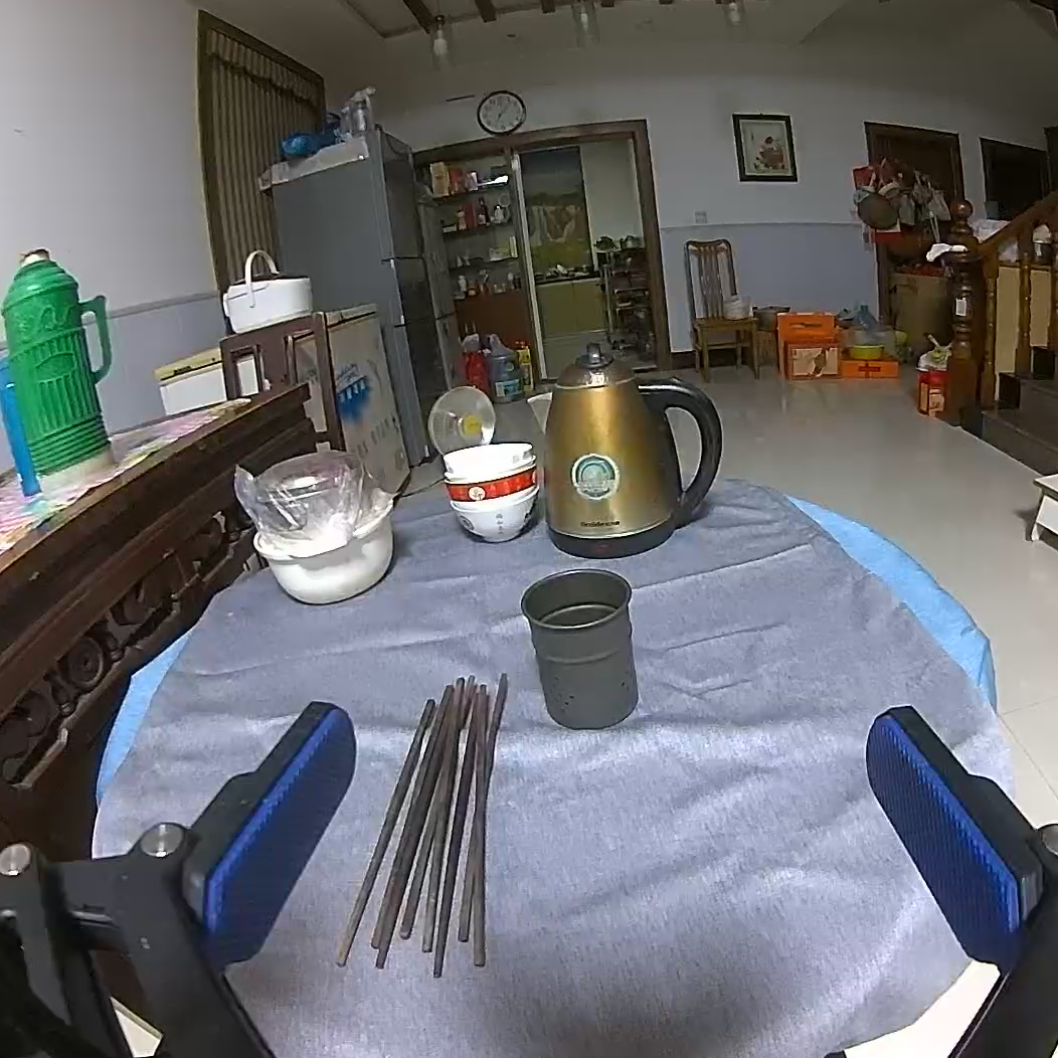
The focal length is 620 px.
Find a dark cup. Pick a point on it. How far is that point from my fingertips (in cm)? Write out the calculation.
Where the fingertips would meet: at (610, 698), depth: about 12.9 cm
Dark cup: at (581, 649), depth: about 42.3 cm
Forward = object depth - fingertip depth = 42.3 - 12.9 = 29.4 cm
Right of the fingertips: about -1.7 cm
Down from the fingertips: about 4.8 cm
Distance = sqrt(forward^2 + right^2 + down^2) = sqrt(29.4^2 + (-1.7)^2 + 4.8^2) = 29.8 cm
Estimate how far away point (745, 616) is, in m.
0.57
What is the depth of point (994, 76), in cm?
358.0
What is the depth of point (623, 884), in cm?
32.6
